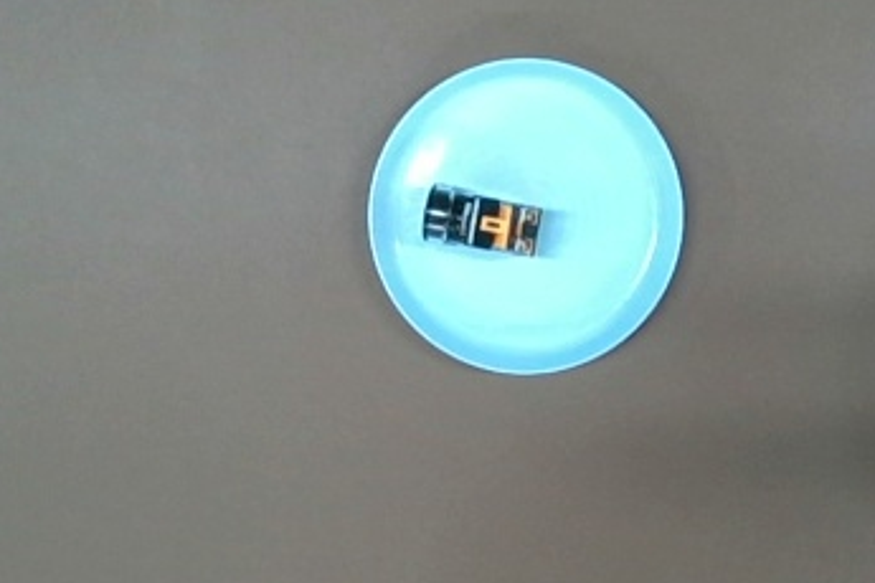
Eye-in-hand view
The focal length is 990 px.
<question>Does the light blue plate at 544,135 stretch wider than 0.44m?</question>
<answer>No</answer>
